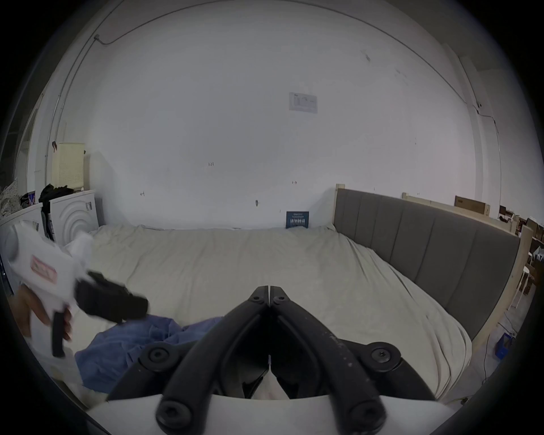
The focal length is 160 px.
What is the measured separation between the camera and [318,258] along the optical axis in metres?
0.679

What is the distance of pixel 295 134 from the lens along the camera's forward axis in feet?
3.557

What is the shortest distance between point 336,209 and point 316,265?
2.048 feet

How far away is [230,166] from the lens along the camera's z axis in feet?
3.603

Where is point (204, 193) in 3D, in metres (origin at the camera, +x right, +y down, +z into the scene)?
(-0.500, -0.179, 1.121)

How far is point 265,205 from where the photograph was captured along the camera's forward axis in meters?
1.187

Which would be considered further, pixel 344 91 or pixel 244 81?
pixel 344 91

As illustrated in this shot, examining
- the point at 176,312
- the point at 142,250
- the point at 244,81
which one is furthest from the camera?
the point at 244,81

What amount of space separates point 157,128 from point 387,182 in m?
2.062

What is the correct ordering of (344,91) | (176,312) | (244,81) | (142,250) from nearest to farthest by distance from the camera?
(176,312) → (142,250) → (244,81) → (344,91)

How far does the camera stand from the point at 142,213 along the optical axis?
3.581ft

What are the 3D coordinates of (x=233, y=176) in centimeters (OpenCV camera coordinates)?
(-28.1, -29.7, 111.7)

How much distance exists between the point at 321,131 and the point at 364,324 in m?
1.233

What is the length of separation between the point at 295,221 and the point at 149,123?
1483 mm

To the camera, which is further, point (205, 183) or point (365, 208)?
point (205, 183)

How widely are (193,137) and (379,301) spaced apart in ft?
4.616

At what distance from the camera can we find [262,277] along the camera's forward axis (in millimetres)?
553

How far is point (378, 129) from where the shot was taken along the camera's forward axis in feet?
3.648

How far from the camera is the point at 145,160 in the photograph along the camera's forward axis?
0.999 metres

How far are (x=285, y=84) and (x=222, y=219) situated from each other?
3.840 ft

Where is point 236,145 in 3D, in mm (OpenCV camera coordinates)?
(-256, -523, 1065)

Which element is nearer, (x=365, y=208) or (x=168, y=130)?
(x=365, y=208)

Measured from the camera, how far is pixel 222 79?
909 mm
